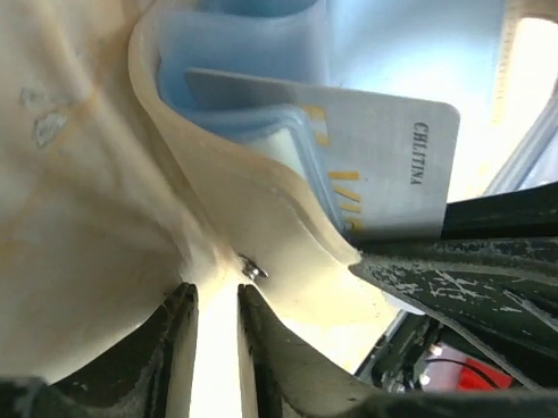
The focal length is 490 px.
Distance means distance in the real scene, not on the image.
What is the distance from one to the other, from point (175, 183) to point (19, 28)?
5.5 centimetres

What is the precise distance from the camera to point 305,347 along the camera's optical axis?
96 mm

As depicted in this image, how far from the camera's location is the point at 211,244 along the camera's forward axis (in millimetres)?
147

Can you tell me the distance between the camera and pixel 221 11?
10.9 cm

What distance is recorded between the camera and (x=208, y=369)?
0.173 meters

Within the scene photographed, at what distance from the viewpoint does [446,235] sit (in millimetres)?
115

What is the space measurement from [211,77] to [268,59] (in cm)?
1.7

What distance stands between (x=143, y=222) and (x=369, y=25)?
7.9 centimetres

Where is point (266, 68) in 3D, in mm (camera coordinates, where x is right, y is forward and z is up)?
(-3, 111, 31)

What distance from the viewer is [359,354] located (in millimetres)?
312

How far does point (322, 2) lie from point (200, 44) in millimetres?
28

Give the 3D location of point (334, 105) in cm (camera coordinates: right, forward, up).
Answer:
(1.0, 9.2, 1.9)

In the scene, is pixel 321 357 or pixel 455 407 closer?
pixel 455 407

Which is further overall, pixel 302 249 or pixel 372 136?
pixel 302 249

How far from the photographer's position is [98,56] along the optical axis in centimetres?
9.4

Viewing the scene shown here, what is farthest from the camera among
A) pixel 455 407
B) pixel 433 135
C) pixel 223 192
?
pixel 223 192

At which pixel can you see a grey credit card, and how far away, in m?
(374, 148), 0.098 m

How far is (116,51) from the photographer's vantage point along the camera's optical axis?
0.319 feet
